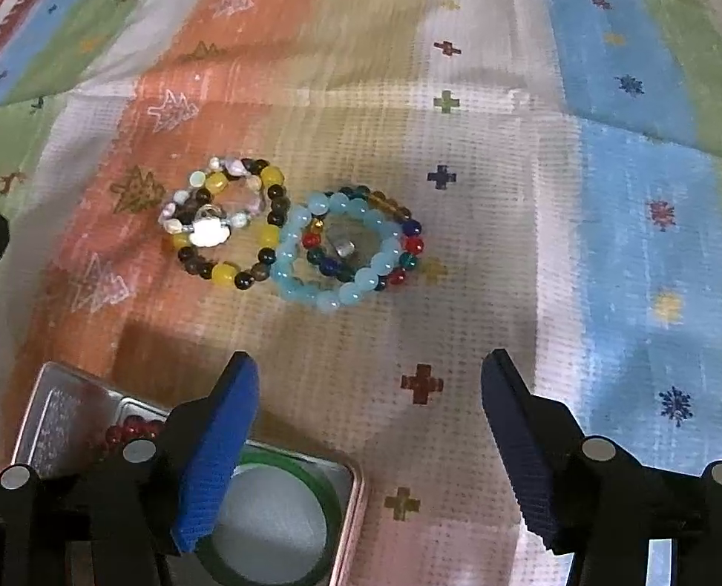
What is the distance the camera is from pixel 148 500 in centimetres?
7.0

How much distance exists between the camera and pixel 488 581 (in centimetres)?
16.7

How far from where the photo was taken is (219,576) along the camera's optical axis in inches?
7.14

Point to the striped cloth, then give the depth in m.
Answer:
(623, 138), 0.249 m

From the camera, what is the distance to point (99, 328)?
23.1 cm

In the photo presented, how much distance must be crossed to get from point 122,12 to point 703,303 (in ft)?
1.778

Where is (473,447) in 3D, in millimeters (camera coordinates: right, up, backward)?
(50, -72, -197)

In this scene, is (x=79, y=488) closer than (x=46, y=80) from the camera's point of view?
Yes

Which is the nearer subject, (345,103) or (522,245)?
(522,245)

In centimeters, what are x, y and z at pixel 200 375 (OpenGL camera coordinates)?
(-8.2, -4.4, -22.3)

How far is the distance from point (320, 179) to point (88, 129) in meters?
0.193

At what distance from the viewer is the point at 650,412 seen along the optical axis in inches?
7.67

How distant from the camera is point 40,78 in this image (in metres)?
0.321

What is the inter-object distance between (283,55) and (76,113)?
17.4cm

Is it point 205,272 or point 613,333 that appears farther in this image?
point 205,272

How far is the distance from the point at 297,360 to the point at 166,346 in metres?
0.074

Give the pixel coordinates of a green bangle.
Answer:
(304, 575)

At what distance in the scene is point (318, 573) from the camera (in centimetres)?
18.0

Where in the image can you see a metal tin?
(337,553)

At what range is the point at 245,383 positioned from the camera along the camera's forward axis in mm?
111
